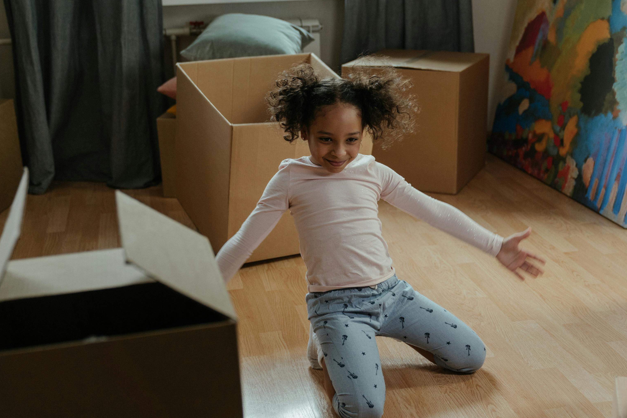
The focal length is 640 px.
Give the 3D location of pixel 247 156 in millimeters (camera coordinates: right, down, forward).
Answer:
(-177, -141, 1751)

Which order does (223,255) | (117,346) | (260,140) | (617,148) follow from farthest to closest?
(617,148)
(260,140)
(223,255)
(117,346)

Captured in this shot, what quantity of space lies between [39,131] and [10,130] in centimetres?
11

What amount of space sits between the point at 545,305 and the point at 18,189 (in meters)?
1.47

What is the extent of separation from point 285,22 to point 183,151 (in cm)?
73

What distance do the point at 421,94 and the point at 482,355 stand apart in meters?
1.22

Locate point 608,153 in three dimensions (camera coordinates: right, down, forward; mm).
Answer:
(1012, -191, 2191)

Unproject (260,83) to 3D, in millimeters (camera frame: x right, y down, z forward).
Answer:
(-188, -448, 2315)

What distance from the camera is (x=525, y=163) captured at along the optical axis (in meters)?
2.68

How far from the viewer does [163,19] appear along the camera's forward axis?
2.64 meters

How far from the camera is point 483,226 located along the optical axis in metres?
2.19

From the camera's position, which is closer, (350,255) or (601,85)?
(350,255)

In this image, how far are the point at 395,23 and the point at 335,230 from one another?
5.46ft

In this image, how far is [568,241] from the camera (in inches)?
80.6

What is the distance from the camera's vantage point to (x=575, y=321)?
160cm

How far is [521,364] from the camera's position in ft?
4.71

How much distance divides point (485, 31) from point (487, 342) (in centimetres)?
180

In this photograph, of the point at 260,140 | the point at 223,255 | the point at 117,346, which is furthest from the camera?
the point at 260,140

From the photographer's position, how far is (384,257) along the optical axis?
4.61 feet

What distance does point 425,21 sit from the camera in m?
2.77

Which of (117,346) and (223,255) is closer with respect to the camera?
(117,346)

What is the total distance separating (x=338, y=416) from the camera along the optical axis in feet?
4.22
